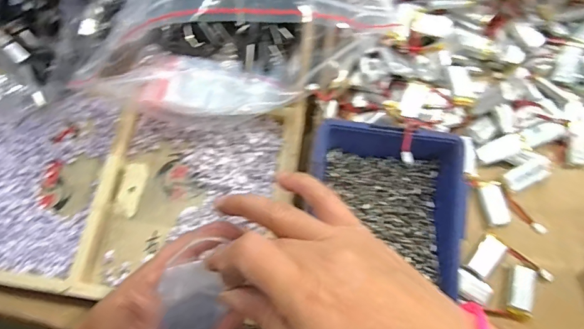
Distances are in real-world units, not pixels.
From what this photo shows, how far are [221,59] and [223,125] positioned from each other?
0.279ft

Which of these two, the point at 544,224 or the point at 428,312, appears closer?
the point at 428,312

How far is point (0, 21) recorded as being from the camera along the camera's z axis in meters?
0.354

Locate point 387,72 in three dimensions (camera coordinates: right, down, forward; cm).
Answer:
(9.2, -8.8, 37.4)

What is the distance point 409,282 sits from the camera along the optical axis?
0.195 meters

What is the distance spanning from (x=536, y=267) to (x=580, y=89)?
0.629ft

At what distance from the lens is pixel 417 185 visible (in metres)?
0.347

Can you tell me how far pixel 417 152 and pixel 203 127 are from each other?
20.0 cm

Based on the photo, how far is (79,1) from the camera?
371 mm

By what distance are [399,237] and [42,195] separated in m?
0.331

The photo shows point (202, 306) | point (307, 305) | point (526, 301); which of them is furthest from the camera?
point (526, 301)

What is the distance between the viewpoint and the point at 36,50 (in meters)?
0.373

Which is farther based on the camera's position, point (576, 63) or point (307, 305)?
point (576, 63)

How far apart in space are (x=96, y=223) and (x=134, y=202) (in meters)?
0.038

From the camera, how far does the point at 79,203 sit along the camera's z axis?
364 mm

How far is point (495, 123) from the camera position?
38.3 centimetres

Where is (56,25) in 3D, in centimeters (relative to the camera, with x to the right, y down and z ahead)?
(-23.0, -13.6, 37.6)

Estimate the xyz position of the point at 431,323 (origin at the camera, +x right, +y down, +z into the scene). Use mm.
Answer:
(64, 73, 183)

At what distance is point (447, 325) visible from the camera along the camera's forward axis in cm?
18.5

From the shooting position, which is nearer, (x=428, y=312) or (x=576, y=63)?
(x=428, y=312)

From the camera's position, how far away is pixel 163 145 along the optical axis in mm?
381

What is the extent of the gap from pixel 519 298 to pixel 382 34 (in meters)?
0.268

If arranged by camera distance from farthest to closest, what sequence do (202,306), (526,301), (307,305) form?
(526,301)
(202,306)
(307,305)
